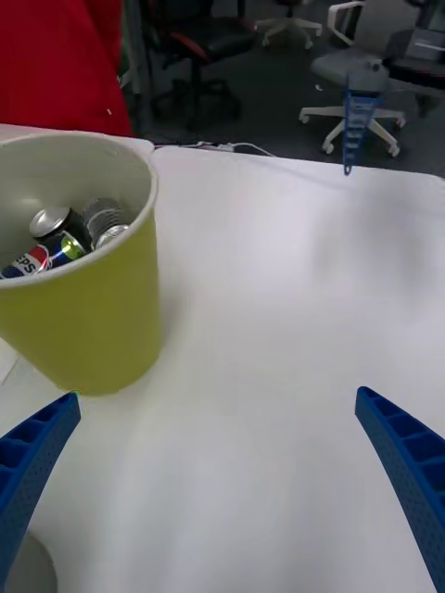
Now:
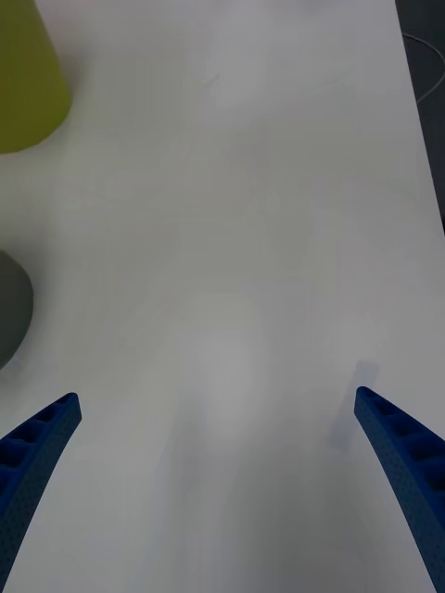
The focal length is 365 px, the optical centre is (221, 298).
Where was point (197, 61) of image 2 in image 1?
[293, 338]
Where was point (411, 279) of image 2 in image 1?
out of view
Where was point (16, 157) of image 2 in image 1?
[88, 402]
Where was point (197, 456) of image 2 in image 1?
out of view
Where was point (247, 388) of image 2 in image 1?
out of view
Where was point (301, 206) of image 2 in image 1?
[407, 577]
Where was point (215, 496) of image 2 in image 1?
out of view
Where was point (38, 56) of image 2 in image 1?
[148, 331]
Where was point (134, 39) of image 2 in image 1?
[234, 297]
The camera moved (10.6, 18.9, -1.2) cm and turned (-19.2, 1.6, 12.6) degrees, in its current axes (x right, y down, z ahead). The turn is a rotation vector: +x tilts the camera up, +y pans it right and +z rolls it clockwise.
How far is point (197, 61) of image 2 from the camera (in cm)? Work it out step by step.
In image 1: (293, 338)
Lens distortion: small
Without the rotation = (293, 338) rotated by (19.2, -1.6, -12.6) degrees = (278, 199)
Disparity in y = 199 - 61 = 138 px
Pixels from centre = 199 - 298 = -99 px
Depth = (focal length * move down - pixels from centre * move ahead) / disparity = (365 * 18.9 - (-99) * (-1.2)) / 138 = (6898.5 - 118.8) / 138 = 6779.7 / 138 = 49.1 cm
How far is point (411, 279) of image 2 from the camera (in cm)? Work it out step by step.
In image 1: out of view, so can't triangulate
Depth by eye ~ 35.4 cm
